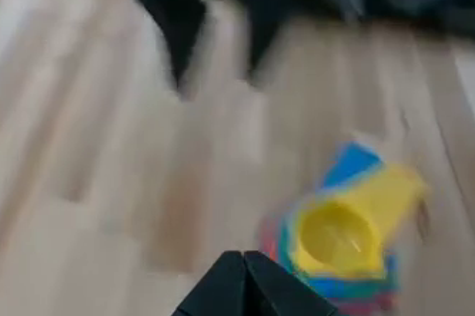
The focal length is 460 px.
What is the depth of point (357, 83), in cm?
48.8
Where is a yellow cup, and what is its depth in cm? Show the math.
Position in the image: (348, 219)
Edge pixels: (313, 198), (389, 236)
Span in the image = sqrt((389 - 313)^2 + (236 - 198)^2) = 85 px
Real span: about 5.2 cm
Distance from the camera = focal length * real span / span in the image = 460 * 5.2 / 85 = 28.1 cm
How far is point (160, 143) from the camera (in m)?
0.401
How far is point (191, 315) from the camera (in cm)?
7.2
